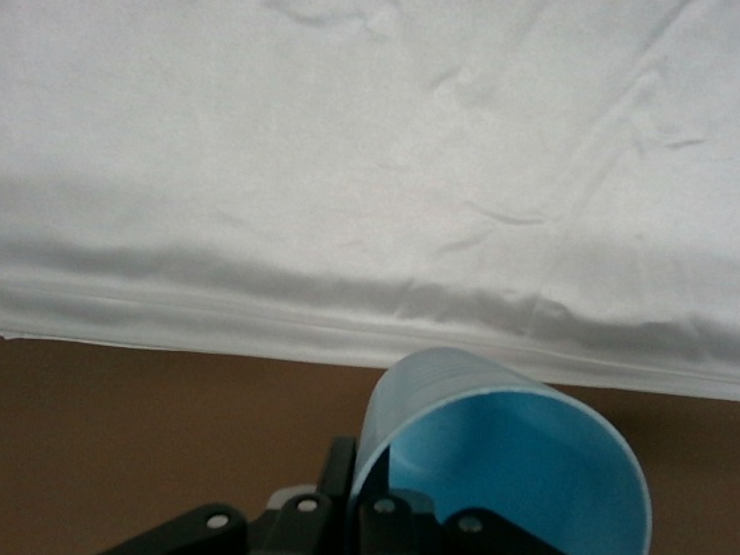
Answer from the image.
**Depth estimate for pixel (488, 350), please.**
14.2 in.

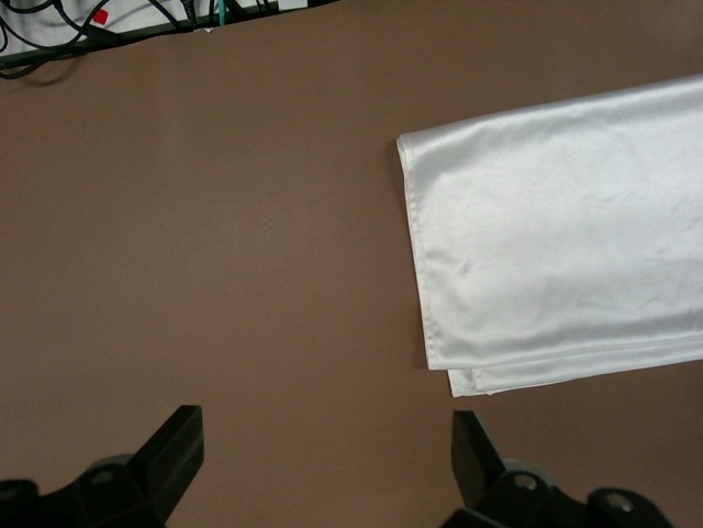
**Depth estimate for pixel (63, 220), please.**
23.4 in.

